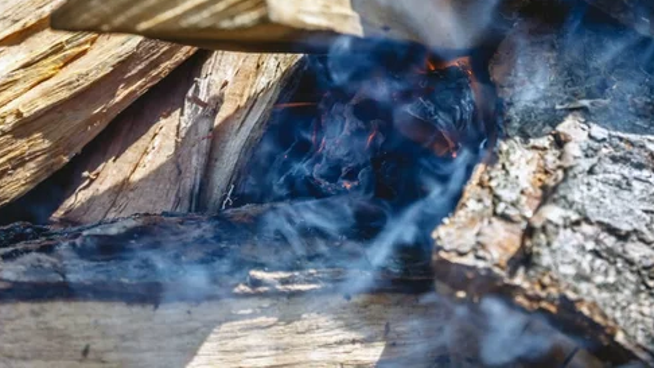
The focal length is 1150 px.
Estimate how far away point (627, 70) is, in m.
0.497
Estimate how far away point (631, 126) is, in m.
0.477
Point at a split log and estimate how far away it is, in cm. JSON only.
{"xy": [604, 236], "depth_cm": 44.7}
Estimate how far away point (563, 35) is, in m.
0.506
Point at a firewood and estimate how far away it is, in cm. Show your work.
Position in the image: (180, 140)
Opposite edges: (65, 221), (299, 57)
Size in the image = √((299 - 65)² + (221 - 57)²) = 286 px
Actual size ≈ 14.7 cm
Depth = focal length × actual size / size in the image = 1150 × 14.7 / 286 = 59.1 cm
